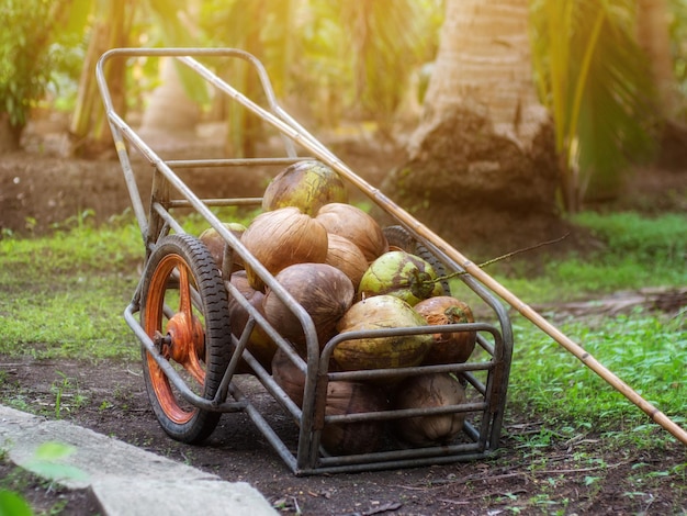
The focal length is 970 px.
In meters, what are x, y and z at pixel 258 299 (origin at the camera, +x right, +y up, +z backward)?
(-0.29, -0.14, -3.30)

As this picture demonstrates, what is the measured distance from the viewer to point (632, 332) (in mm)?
4910

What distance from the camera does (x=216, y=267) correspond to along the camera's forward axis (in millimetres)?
3264

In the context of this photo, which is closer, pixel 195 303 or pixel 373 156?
pixel 195 303

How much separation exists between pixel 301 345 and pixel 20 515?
4.80 feet

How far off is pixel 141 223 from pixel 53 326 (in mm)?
1389

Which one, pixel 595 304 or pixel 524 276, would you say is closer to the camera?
pixel 595 304

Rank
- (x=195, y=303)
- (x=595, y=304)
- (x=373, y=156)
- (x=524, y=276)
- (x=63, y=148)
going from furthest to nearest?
(x=373, y=156)
(x=63, y=148)
(x=524, y=276)
(x=595, y=304)
(x=195, y=303)

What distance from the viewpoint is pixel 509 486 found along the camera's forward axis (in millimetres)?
3031

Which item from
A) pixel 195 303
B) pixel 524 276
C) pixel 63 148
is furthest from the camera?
pixel 63 148

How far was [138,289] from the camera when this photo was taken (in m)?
3.79

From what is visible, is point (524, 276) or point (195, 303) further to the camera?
point (524, 276)

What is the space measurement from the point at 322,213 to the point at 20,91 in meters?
5.56

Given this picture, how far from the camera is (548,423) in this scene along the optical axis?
371cm

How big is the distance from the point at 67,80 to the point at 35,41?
4851mm

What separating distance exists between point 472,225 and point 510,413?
11.6 ft

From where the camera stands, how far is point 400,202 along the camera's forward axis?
7.32 meters

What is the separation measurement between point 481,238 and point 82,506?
516 centimetres

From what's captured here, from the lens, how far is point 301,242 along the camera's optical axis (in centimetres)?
325

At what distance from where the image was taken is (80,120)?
8453 millimetres

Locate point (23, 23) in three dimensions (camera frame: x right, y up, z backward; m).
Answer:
(-2.68, 1.96, -8.11)

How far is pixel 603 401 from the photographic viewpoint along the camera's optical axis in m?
3.87

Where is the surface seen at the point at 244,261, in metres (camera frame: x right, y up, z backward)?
(-0.34, -0.01, -3.34)
